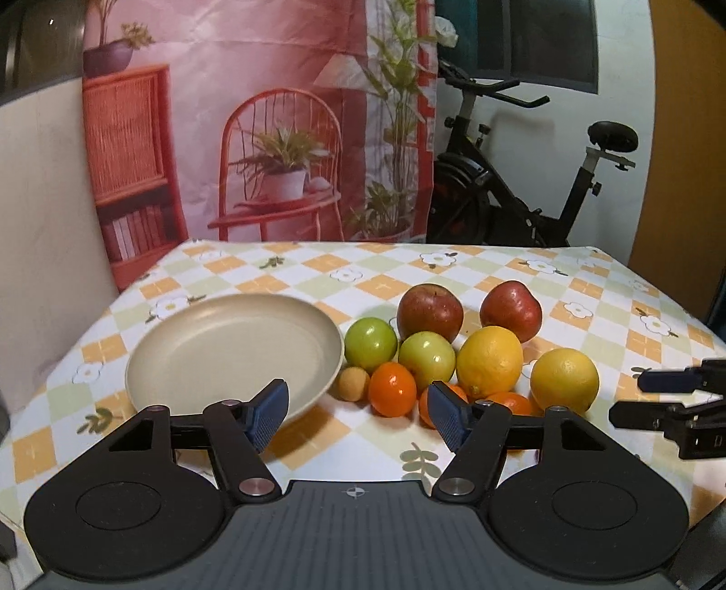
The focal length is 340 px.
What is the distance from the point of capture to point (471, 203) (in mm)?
1375

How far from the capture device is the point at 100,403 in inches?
9.36

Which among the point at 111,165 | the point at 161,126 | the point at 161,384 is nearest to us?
the point at 161,384

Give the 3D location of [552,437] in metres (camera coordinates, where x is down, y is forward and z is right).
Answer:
(0.033, 0.072, 0.050)

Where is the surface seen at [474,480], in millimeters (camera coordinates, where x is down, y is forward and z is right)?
(36, 62, 25)

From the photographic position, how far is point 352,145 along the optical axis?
3.404 feet

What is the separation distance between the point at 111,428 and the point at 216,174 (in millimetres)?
725

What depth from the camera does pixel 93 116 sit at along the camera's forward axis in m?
0.482

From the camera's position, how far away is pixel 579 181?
3.261 ft

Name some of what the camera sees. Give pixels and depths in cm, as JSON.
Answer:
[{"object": "empty plate", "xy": [191, 363], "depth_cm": 28.8}]

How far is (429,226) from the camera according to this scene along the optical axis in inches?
61.38

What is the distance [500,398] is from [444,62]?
4.963ft

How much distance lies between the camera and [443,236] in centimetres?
154.3

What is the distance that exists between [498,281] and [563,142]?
1.250m

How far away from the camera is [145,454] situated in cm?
6.3

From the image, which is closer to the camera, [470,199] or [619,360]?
[619,360]

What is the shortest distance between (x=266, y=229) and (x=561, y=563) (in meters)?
0.995

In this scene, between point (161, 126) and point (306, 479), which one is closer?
point (306, 479)
